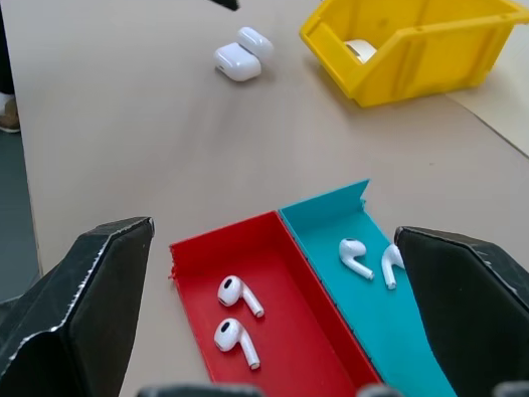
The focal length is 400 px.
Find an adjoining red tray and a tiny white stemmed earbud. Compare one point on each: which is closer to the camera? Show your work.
Adjoining red tray: at (314, 361), depth: about 22.2 cm
Tiny white stemmed earbud: at (351, 249), depth: about 26.2 cm
Comparison: 22.2 < 26.2
Answer: adjoining red tray
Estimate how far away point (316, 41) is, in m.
0.397
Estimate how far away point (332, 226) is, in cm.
28.4
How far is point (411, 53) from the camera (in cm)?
33.6
